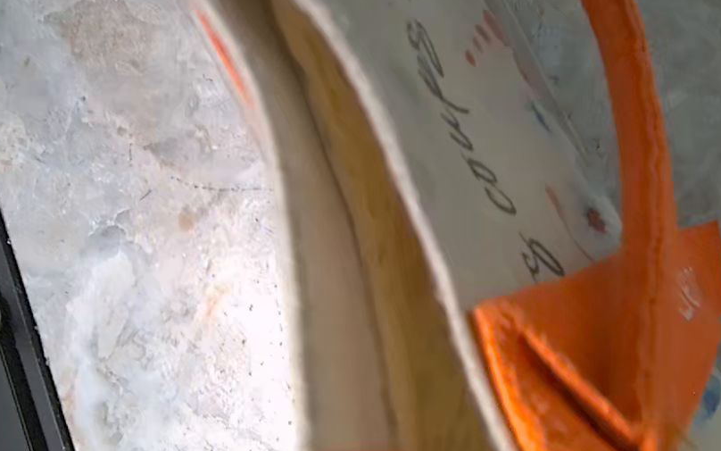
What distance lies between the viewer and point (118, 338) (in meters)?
0.36

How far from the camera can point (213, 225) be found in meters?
0.35

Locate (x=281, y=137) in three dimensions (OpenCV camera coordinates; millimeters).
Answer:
(-9, -10, 89)

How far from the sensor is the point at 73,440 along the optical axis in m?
0.35

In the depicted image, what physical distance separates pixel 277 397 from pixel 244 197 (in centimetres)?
10.1

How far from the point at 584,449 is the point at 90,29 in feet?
1.28

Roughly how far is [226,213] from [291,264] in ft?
0.90

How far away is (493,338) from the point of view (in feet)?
0.24

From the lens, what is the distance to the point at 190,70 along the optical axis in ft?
1.24

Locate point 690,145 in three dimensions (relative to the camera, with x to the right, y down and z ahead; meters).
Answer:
(0.164, -0.040, 0.282)

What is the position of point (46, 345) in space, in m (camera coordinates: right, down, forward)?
(-0.162, 0.064, 0.370)

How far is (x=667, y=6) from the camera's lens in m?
0.30

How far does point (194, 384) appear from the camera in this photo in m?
0.34

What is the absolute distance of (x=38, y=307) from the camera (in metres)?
0.38

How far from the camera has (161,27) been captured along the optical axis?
388mm

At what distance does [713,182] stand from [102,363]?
33.1 centimetres
